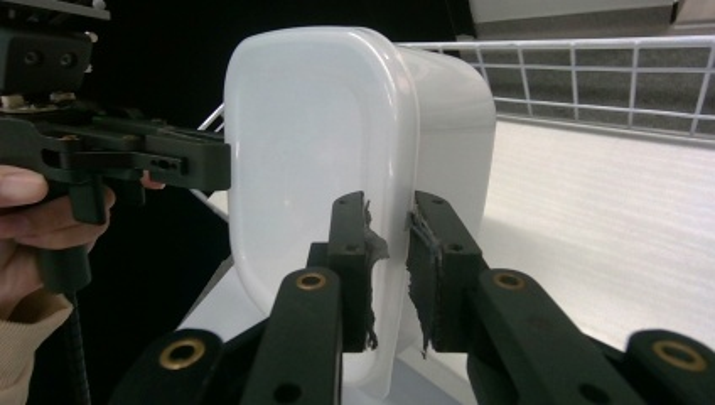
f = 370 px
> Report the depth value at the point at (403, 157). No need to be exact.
10 cm
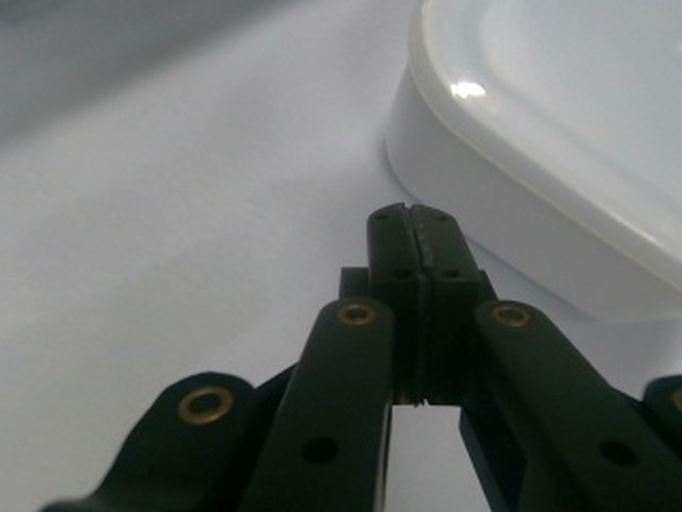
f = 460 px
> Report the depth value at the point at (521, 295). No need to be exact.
16 cm
